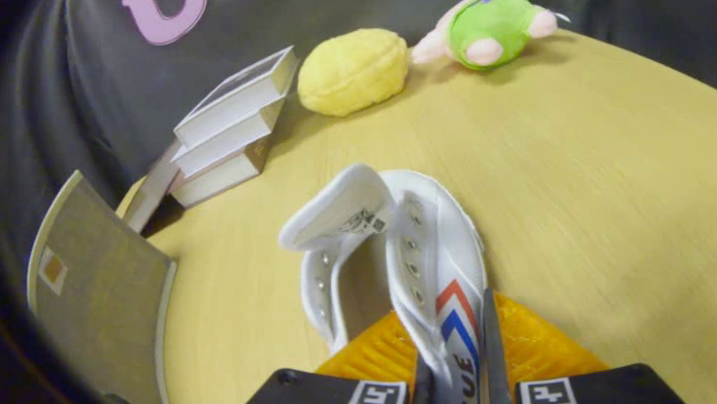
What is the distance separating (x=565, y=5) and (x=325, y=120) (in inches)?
27.49

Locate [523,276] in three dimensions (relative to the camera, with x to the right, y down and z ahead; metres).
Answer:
(0.092, 0.052, 0.163)

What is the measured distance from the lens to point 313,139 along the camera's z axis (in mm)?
404

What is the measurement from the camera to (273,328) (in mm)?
219

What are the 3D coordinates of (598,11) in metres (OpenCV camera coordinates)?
(0.571, -0.579, 0.502)

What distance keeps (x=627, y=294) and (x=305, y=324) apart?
206mm

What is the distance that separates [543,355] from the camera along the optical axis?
0.080m

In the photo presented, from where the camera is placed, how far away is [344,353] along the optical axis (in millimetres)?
105

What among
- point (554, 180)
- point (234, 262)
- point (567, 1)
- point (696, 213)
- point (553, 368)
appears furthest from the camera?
point (567, 1)

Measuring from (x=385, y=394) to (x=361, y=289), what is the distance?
122 mm

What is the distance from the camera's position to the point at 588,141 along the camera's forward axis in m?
0.212

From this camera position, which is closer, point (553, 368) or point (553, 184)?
point (553, 368)

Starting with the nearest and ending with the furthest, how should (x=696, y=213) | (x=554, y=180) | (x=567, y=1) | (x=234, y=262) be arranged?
(x=696, y=213)
(x=554, y=180)
(x=234, y=262)
(x=567, y=1)

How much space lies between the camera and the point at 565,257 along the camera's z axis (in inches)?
6.18

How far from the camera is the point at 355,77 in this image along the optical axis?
1.225ft

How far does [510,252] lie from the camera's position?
0.587 ft

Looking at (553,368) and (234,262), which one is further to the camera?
(234,262)

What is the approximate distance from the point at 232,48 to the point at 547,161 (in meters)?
0.841

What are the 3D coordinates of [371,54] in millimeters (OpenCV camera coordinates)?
(4, -211, 368)

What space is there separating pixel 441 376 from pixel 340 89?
373 mm

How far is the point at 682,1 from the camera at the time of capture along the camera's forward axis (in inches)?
10.76

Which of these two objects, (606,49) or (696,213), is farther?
(606,49)

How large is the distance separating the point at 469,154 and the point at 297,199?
0.177 metres
